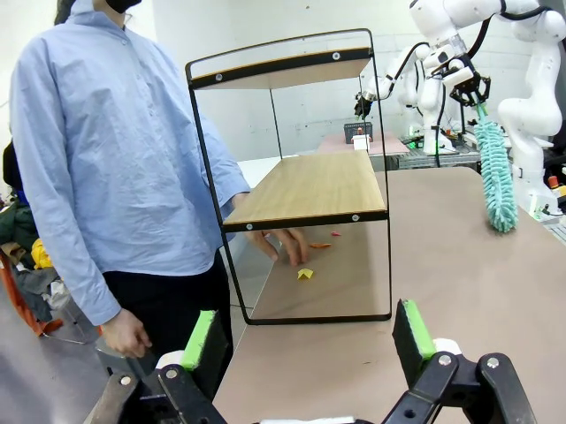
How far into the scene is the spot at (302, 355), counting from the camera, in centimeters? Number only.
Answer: 38
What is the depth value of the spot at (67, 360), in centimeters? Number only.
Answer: 146
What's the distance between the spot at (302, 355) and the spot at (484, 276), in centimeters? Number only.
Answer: 32
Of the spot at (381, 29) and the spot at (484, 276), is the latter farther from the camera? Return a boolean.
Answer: false
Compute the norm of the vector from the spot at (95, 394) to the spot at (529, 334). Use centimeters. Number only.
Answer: 172
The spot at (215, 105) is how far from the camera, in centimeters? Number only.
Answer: 251
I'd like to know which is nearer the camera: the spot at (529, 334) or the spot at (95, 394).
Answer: spot at (529, 334)
